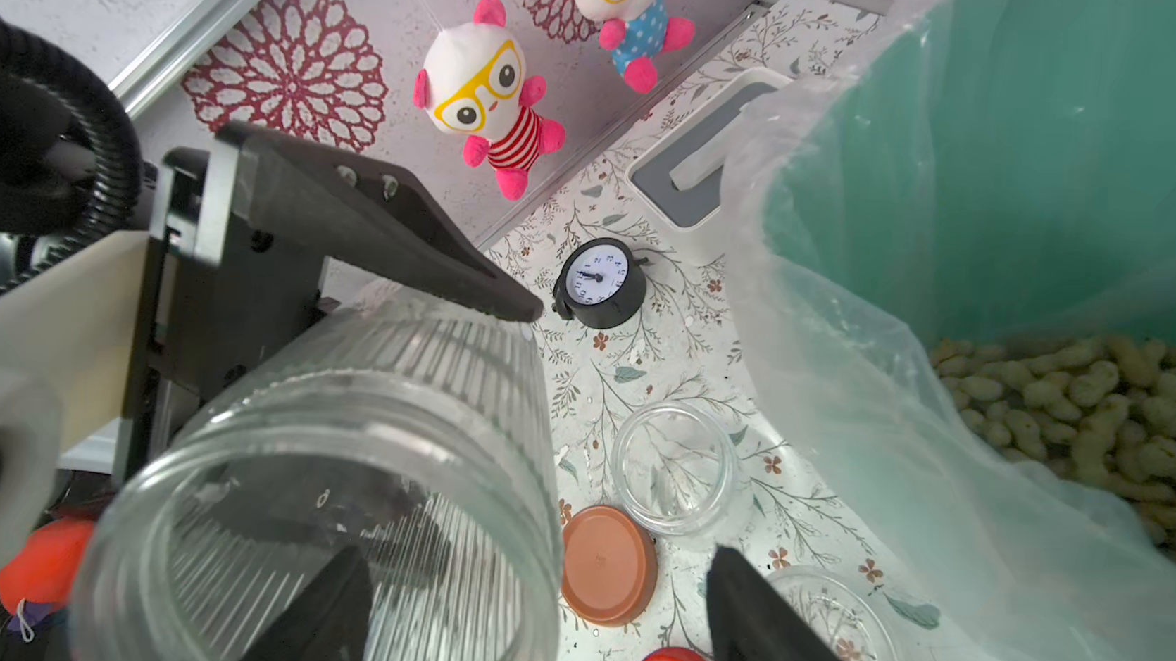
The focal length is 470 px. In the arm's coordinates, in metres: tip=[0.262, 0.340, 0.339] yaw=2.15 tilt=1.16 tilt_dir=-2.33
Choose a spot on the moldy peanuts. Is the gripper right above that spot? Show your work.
Moldy peanuts: pixel (1076, 400)
Spot straight below the gripper: (762, 656)
Offset right in the picture ≈ 0.200 m
Offset up in the picture ≈ 0.105 m
Picture right, in the arm's axes = (cos(yaw), sin(yaw)) = (cos(2.15), sin(2.15)) = (-0.547, 0.837)
Picture up, in the arm's axes = (-sin(yaw), cos(yaw)) = (-0.837, -0.547)
Move = offset right * picture right + offset up * picture up = 0.200 * (-0.547, 0.837) + 0.105 * (-0.837, -0.547) = (-0.197, 0.110) m
Goal = tip + move = (0.262, 0.340) + (-0.197, 0.110) = (0.065, 0.450) m
Length of the move = sqrt((-0.197)^2 + 0.110^2) = 0.226 m
Lined up (within 0.02 m)? 0.226 >= 0.02, so no
